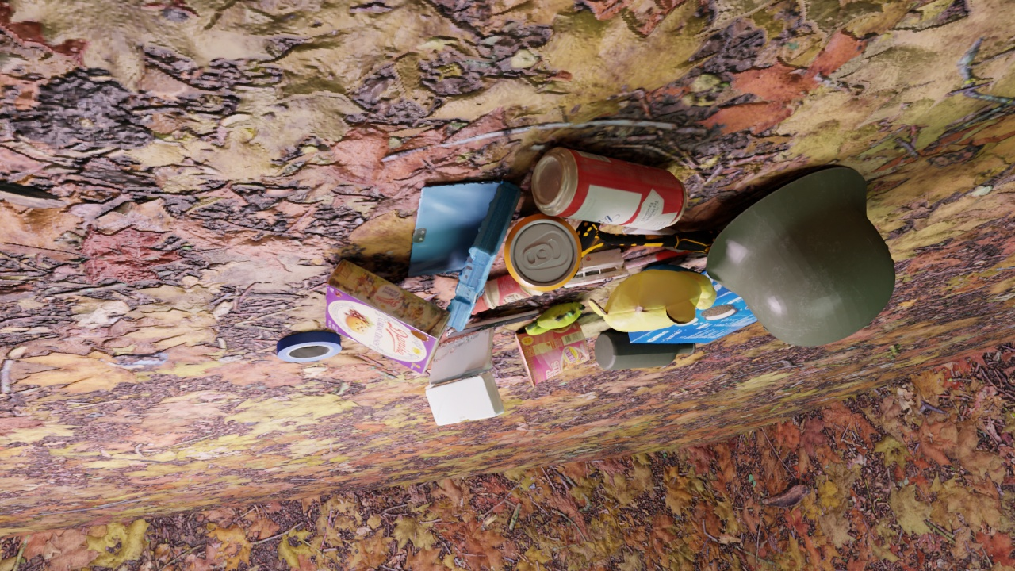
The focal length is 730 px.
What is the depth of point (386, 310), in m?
0.889
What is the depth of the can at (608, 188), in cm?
74.7
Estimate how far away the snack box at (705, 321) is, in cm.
122.9
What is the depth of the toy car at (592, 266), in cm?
98.1
